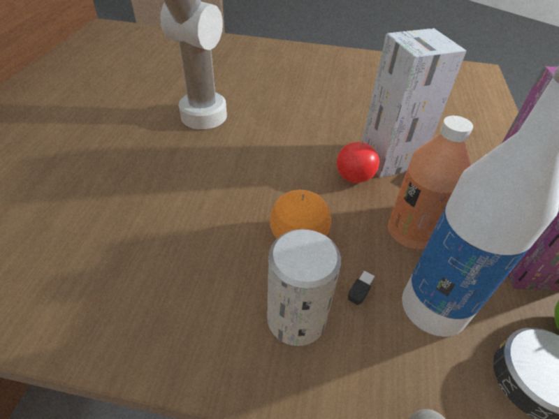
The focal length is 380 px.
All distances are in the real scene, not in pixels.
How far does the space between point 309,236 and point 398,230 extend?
0.195m

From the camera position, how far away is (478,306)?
38.4 cm

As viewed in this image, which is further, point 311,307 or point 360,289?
point 360,289

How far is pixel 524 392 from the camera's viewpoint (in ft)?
1.173

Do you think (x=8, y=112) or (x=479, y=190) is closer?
(x=479, y=190)

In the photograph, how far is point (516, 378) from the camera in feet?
1.194

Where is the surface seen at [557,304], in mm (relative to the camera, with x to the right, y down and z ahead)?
(306, 105, 422)

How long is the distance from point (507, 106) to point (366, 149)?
40.8 centimetres

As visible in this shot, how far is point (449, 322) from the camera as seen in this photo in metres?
0.403

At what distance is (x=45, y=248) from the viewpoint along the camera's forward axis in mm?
492

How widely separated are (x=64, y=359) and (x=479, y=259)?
41.4 centimetres

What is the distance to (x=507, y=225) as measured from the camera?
295 millimetres

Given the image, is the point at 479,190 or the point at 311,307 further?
the point at 311,307

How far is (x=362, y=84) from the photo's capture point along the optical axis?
2.671ft

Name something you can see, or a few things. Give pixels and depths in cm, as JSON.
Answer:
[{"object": "plug", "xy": [360, 288], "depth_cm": 45.0}, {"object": "box", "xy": [409, 95], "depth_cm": 50.6}, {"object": "can", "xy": [301, 285], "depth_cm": 32.6}, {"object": "bottle", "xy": [430, 183], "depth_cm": 43.3}]

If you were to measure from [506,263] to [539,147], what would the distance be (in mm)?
108

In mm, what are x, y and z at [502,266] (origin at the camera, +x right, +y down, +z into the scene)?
(191, 49, 329)

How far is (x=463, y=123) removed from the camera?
0.408m
